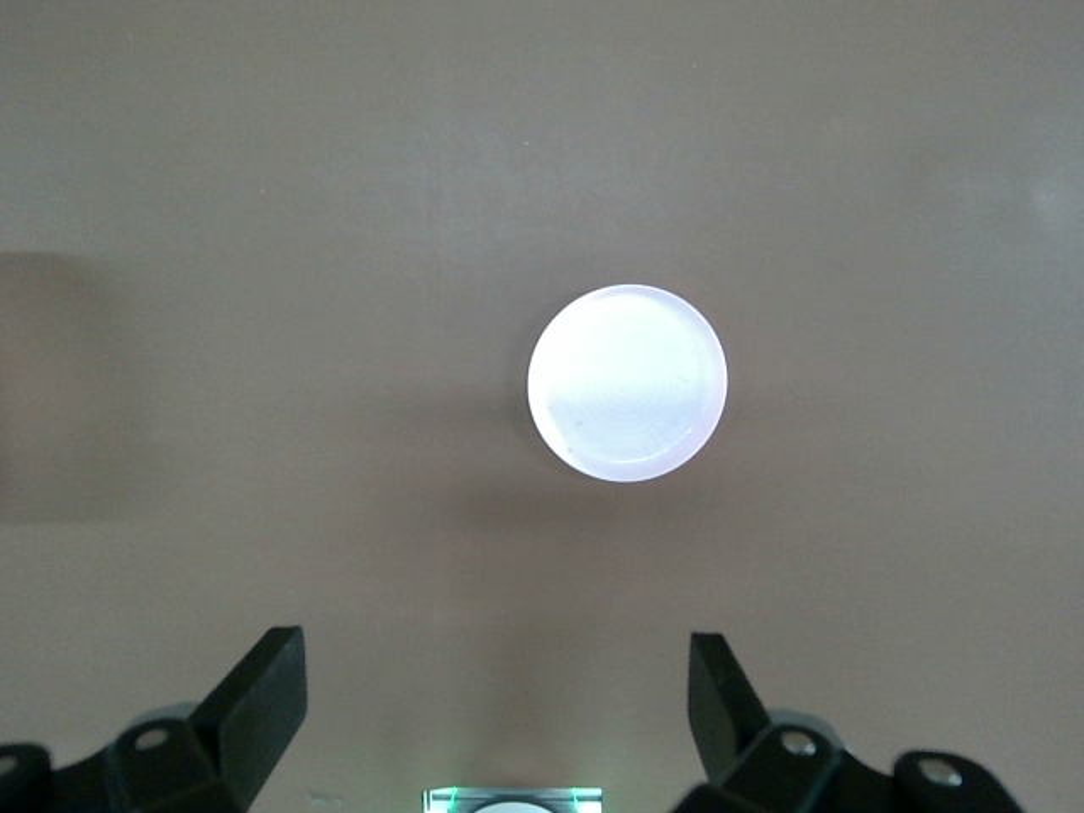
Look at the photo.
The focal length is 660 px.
How wide is the white plate located at [627, 376] from the gripper's point of view? Answer: about 7.3in
How far away from the viewer does the white plate located at [627, 376] sit? Answer: about 24.4in
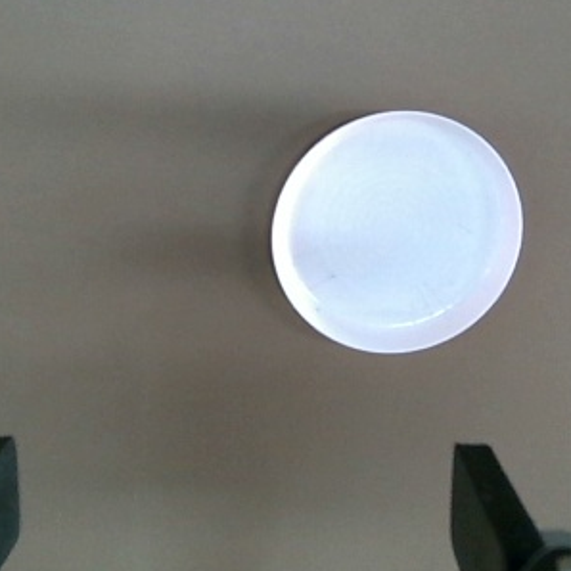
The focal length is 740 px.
How far away from the viewer does the white plate located at [397, 221] sit? Answer: about 21.7in
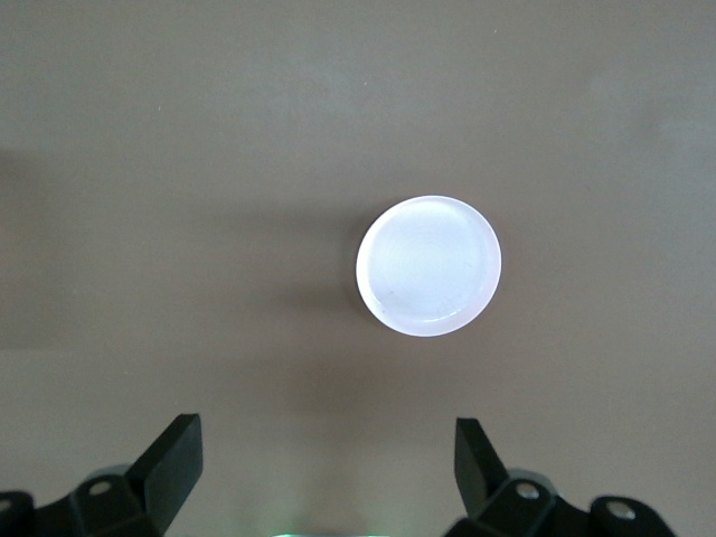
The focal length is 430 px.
How far away from the viewer does the white plate located at [429, 265] sit? Answer: about 22.1in
